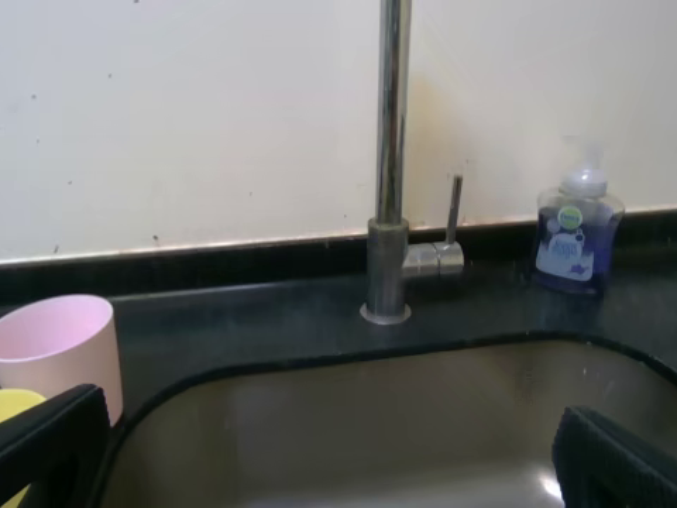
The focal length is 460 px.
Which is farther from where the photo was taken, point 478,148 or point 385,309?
point 478,148

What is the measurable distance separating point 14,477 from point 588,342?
1.392ft

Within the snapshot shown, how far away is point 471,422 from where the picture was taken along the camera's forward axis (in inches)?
15.02

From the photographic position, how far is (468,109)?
0.486 meters

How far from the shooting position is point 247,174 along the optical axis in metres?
0.470

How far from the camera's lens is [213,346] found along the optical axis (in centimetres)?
39.4

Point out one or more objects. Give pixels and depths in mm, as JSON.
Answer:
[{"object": "soap bottle", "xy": [580, 233], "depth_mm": 461}, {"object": "tap", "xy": [389, 157], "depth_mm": 368}]

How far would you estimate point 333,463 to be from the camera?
36.1 centimetres

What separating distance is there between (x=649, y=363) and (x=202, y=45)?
0.464m

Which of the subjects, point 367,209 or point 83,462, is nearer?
point 83,462

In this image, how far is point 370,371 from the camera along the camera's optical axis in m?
0.370

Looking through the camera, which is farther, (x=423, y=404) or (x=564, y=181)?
(x=564, y=181)

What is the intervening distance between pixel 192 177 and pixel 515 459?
1.288 ft

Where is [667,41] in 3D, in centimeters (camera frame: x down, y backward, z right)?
(-22.5, -49.4, 34.9)

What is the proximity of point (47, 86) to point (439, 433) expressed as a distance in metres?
0.456

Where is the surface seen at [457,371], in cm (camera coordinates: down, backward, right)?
(9.7, -38.1, 9.8)

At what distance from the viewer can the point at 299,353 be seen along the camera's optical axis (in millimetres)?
380

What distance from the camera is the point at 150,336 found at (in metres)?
0.415
